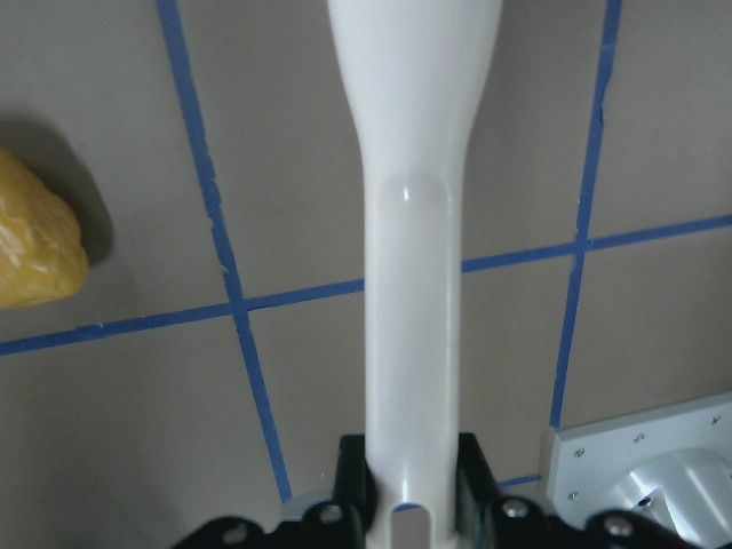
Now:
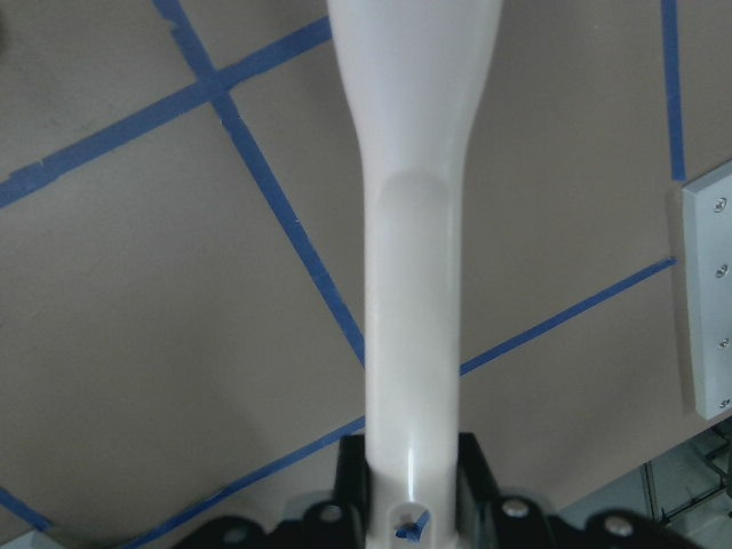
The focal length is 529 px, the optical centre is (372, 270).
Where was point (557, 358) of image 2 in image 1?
hidden
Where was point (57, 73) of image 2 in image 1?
[142, 275]
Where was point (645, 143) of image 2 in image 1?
[542, 398]
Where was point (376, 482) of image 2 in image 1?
moved
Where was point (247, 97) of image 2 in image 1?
[265, 314]
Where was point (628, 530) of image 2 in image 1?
on the gripper
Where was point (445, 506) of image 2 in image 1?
moved
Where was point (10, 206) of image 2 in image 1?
[74, 342]
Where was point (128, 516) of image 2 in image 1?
out of view
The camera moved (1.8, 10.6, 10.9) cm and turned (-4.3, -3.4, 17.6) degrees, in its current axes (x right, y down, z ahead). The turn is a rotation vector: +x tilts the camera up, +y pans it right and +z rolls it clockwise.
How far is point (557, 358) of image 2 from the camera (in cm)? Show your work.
In image 1: hidden, so can't triangulate
Depth ~ 41.8 cm
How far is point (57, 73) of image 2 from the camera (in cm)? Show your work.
In image 1: (142, 275)
Lens distortion: small
Corrected for the turn = (142, 275) rotated by (4.3, 3.4, -17.6) degrees = (184, 299)
Shift in y = 299 - 73 = 226 px
Pixels from centre = 299 - 270 = 29 px
Depth = (focal length * move down - pixels from centre * move ahead) / shift = (529 * 10.6 - 29 * 10.9) / 226 = (5607.4 - 316.1) / 226 = 5291.3 / 226 = 23.4 cm
